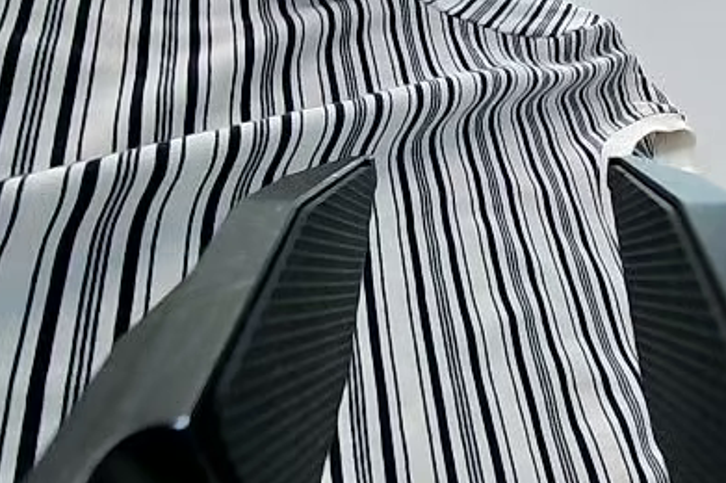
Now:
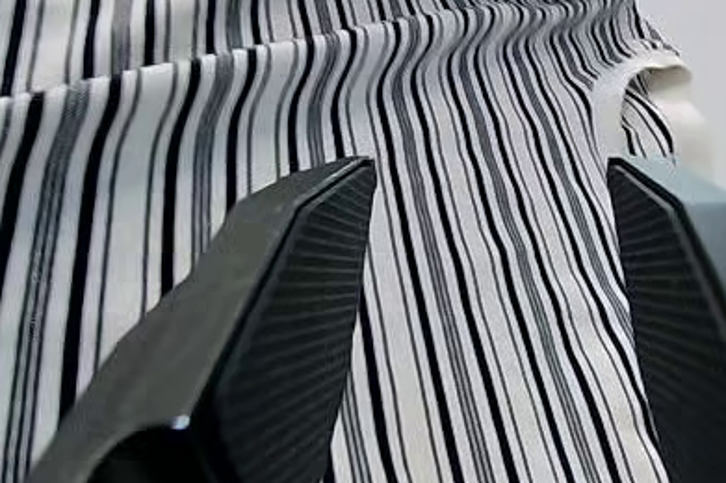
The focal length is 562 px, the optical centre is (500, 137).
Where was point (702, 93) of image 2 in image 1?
[706, 158]
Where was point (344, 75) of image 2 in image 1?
[368, 139]
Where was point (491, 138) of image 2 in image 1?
[503, 201]
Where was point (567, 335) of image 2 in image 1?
[570, 401]
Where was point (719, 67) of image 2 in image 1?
[722, 127]
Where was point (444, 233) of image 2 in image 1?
[457, 296]
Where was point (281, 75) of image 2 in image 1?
[311, 140]
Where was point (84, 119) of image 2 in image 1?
[132, 187]
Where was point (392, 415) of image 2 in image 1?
[403, 481]
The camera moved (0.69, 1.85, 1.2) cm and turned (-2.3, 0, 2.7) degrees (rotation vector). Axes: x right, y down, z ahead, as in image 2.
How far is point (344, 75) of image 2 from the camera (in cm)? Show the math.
Same point in image 1: (368, 139)
Lens distortion: small
With the camera's turn undone = (368, 139) rotated by (2.3, 0, -2.7) degrees = (368, 123)
Disparity in y = 123 - 75 = 48 px
Pixels from centre = 123 - 137 = -14 px
Depth = (focal length * move down - pixels from centre * move ahead) / disparity = (562 * 1.85 - (-14) * 1.2) / 48 = (1039.7 - (-16.8)) / 48 = 1056.5 / 48 = 22.0 cm
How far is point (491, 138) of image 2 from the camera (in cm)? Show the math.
Same point in image 1: (503, 201)
Lens distortion: small
With the camera's turn undone = (503, 201) rotated by (2.3, 0, -2.7) degrees = (505, 178)
Disparity in y = 178 - 138 = 40 px
Pixels from centre = 178 - 137 = 41 px
Depth = (focal length * move down - pixels from centre * move ahead) / disparity = (562 * 1.85 - 41 * 1.2) / 40 = (1039.7 - 49.2) / 40 = 990.5 / 40 = 24.8 cm
